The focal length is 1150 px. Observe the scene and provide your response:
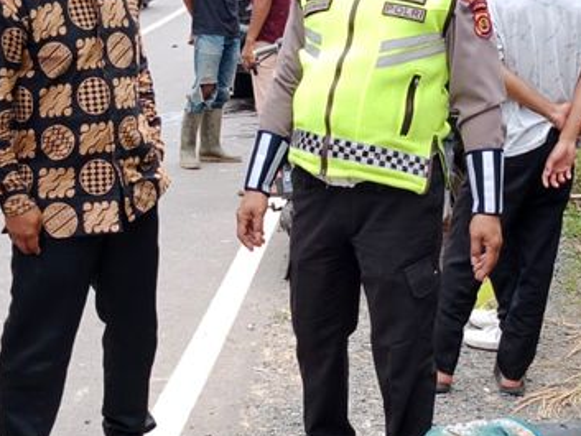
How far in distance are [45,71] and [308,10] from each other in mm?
815

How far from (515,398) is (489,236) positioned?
1437mm

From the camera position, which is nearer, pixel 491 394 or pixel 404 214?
pixel 404 214

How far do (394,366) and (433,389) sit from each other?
170 millimetres

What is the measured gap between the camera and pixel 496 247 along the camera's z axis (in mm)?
3419

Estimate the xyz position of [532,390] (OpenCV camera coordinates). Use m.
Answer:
(1.00, 0.71, 4.69)

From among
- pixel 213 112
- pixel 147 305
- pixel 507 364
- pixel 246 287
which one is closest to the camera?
pixel 147 305

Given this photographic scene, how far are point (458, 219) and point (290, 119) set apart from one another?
112cm

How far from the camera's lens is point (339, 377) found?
3.74 metres

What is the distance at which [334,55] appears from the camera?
10.9ft

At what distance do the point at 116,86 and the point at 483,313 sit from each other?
7.97 ft

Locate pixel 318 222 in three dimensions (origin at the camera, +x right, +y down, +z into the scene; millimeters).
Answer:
(86, 15, 3497)

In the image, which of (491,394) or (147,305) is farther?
(491,394)

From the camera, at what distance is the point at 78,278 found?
145 inches

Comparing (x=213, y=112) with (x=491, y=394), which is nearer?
(x=491, y=394)

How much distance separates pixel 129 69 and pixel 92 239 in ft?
1.81

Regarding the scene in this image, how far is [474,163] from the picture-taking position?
11.2 feet

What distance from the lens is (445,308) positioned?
4.47 meters

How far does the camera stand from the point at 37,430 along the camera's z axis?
12.3ft

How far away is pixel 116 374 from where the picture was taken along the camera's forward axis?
397cm

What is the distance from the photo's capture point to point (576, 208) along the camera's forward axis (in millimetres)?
6916

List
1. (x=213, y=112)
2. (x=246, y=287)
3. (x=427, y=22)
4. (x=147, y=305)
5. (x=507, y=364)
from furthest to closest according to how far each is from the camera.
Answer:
1. (x=213, y=112)
2. (x=246, y=287)
3. (x=507, y=364)
4. (x=147, y=305)
5. (x=427, y=22)

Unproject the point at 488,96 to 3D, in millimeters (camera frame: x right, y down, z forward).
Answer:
(582, -359, 3359)
